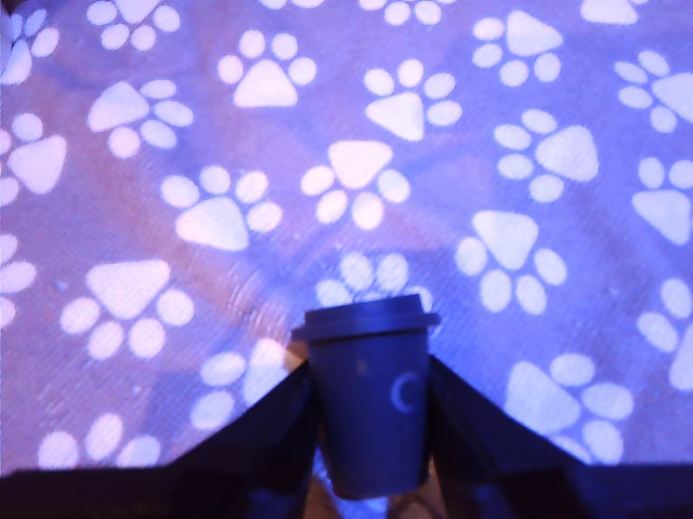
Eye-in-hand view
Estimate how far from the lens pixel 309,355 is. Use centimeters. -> 11.0 centimeters
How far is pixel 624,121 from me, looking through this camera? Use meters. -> 0.158 meters
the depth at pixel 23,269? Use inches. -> 5.6 inches
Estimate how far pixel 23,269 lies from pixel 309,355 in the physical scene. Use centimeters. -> 9.3 centimeters
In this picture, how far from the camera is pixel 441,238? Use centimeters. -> 14.5 centimeters
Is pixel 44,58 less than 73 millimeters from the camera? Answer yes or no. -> no
